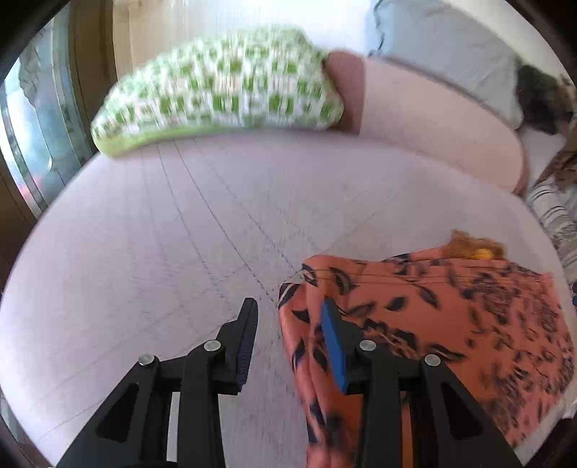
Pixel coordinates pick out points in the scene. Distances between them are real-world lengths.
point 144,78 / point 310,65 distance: 0.317 m.
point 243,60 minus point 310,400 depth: 0.183 m.
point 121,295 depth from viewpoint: 0.162 m.
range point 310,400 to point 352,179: 0.289 m.
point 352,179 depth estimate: 0.309 m.
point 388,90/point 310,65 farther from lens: Point 388,90.
